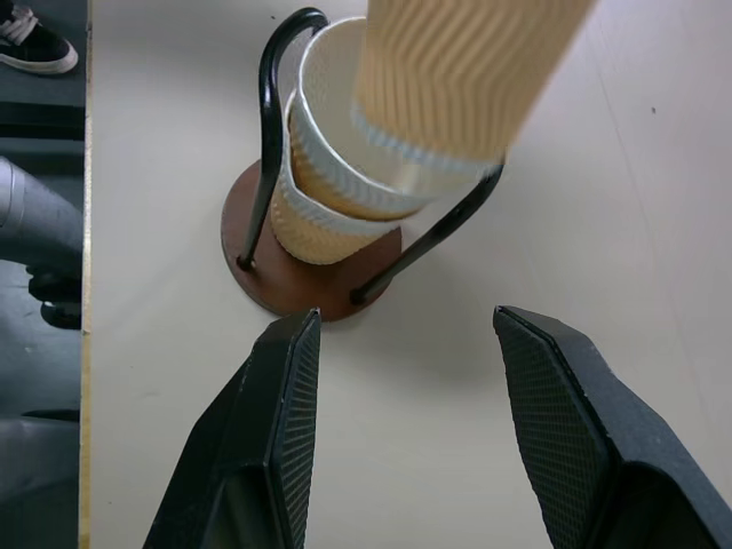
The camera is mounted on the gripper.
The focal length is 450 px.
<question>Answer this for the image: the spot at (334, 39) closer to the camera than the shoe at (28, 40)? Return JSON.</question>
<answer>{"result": true}</answer>
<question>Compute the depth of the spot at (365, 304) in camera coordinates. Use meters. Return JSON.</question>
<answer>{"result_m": 0.26}</answer>
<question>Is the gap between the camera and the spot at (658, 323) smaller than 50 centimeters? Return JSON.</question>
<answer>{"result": true}</answer>
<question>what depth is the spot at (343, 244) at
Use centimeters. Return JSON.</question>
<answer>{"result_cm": 22}</answer>
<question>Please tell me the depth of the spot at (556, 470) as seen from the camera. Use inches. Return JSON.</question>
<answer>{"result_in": 3}</answer>
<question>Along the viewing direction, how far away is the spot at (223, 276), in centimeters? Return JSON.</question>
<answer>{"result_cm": 25}</answer>
